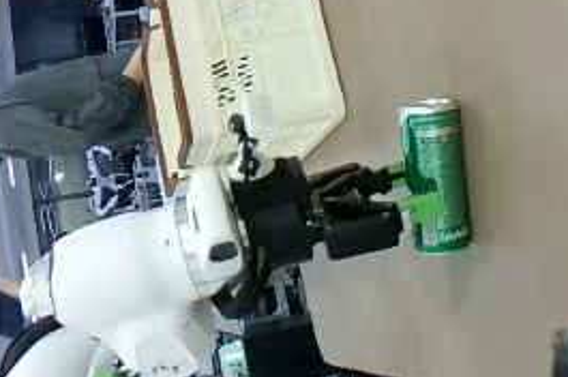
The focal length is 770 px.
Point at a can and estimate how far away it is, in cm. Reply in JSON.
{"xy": [431, 123], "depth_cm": 66.7}
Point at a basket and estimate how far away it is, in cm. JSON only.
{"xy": [236, 31], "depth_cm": 92.8}
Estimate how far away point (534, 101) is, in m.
0.562
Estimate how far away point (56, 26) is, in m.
5.395
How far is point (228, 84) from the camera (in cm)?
91.0
